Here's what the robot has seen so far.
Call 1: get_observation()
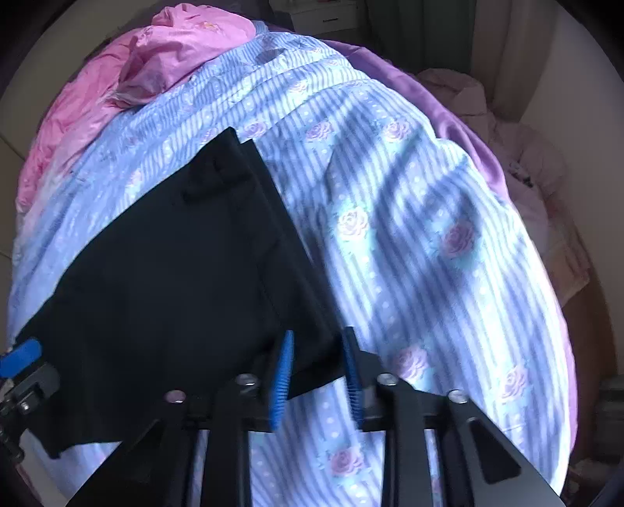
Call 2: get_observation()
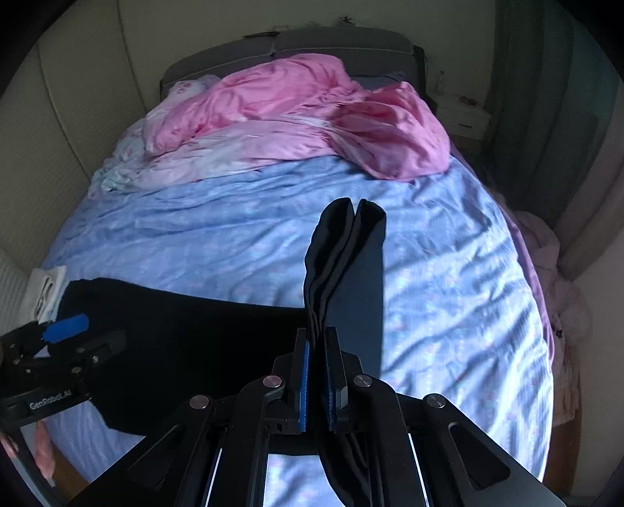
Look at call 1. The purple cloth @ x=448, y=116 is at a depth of 0.168 m.
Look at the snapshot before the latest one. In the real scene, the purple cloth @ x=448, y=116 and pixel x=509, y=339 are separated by 0.198 m, point to point.
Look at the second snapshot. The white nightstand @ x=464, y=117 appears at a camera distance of 1.195 m.
